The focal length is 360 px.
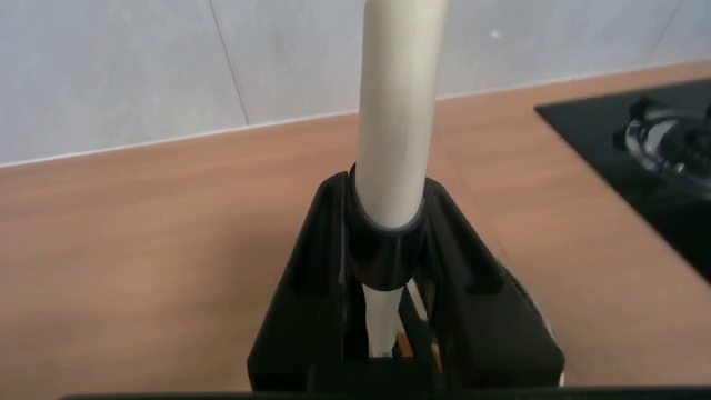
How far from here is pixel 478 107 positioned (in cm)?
65.4

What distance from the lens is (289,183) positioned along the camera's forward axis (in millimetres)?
543

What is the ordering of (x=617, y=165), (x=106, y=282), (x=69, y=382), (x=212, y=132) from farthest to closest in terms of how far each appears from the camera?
(x=212, y=132), (x=617, y=165), (x=106, y=282), (x=69, y=382)

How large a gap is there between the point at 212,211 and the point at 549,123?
1.886 feet

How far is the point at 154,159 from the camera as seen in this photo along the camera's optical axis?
22.90 inches

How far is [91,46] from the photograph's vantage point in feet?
1.688

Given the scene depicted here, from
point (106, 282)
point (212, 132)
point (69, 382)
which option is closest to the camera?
point (69, 382)

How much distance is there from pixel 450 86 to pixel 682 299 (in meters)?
0.482

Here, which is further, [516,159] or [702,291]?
[516,159]

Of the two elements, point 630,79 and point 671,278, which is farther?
point 630,79

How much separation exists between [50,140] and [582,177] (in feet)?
2.789

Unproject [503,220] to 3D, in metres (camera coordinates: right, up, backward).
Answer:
(0.201, -0.024, -0.486)

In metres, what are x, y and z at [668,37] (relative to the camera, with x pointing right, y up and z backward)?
(0.630, 0.334, -0.714)

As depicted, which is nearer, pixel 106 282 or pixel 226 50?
pixel 106 282

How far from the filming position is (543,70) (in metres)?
0.731

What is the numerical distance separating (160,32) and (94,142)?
233 millimetres

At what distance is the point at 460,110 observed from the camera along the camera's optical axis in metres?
0.639

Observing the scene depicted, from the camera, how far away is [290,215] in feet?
1.633

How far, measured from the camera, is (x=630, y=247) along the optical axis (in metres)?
0.421

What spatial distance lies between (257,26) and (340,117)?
0.671 ft

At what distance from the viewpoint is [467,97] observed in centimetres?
66.2

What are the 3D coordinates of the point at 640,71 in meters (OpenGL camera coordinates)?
(0.589, 0.272, -0.732)

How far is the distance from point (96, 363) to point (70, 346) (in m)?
0.040
